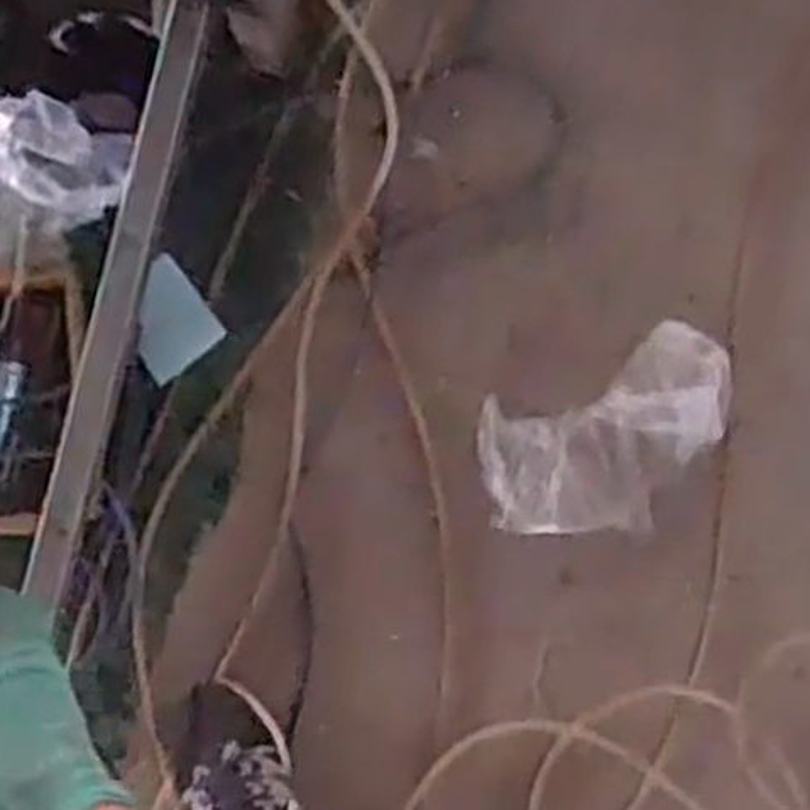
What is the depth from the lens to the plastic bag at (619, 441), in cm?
124.2
